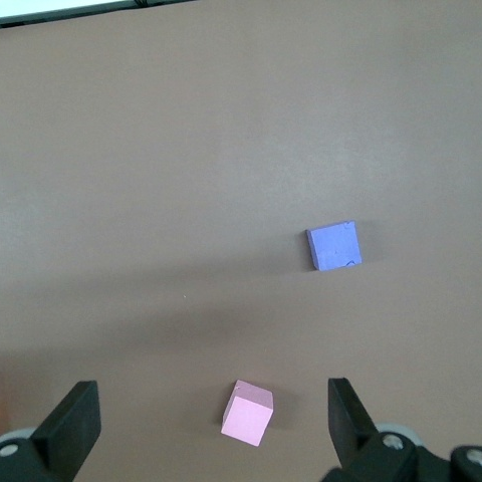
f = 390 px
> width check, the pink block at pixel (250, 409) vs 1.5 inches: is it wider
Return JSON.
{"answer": true}
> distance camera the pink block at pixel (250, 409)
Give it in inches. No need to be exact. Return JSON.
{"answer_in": 22}
